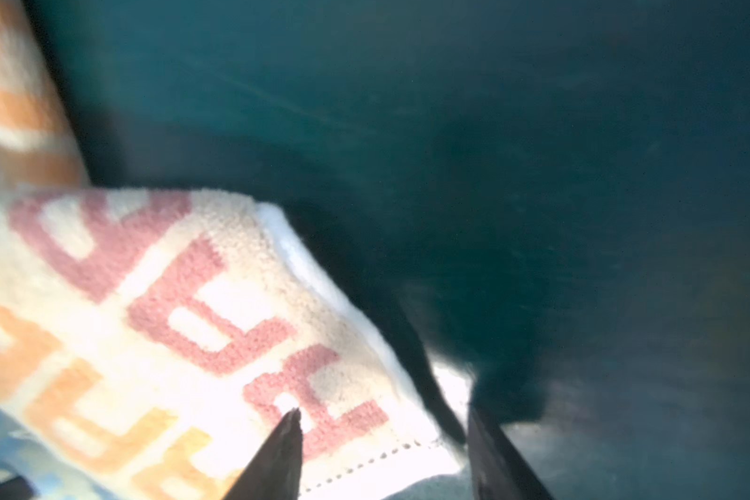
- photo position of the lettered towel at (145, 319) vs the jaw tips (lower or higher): higher
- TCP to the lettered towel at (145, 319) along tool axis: 1.5 cm
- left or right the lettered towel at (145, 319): left
